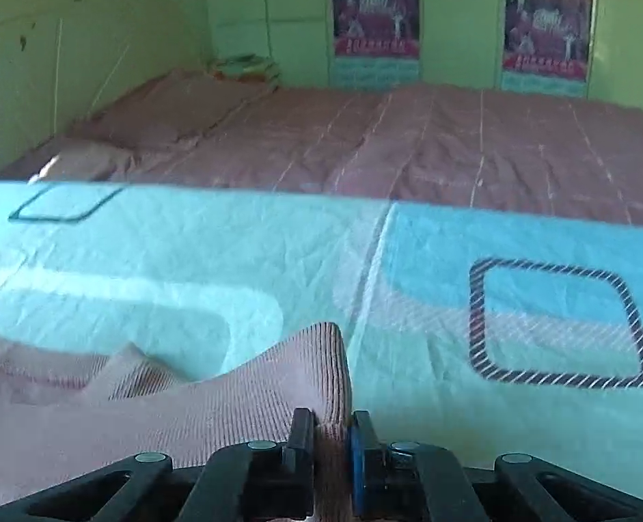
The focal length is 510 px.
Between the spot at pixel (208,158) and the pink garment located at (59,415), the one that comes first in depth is the pink garment located at (59,415).
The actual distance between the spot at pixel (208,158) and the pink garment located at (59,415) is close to 115.5 centimetres.
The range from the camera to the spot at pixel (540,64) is 195.6 centimetres.
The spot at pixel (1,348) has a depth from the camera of 26.2 centimetres.
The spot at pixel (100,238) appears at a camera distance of 36.8 centimetres.
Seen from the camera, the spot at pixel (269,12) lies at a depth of 214.1 centimetres.
